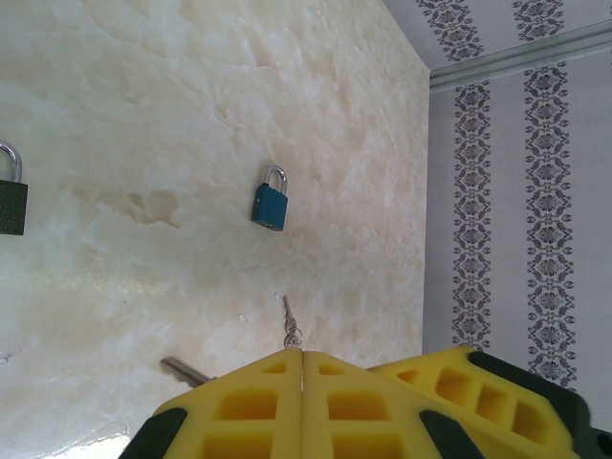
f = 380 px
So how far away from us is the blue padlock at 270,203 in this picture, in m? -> ~0.359 m
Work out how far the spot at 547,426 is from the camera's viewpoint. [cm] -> ~11.2 cm
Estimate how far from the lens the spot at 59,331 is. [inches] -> ~8.8 in
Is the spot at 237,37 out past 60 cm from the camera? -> No
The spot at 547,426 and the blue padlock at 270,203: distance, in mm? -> ~281 mm
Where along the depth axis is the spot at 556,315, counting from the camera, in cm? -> ~65.4 cm
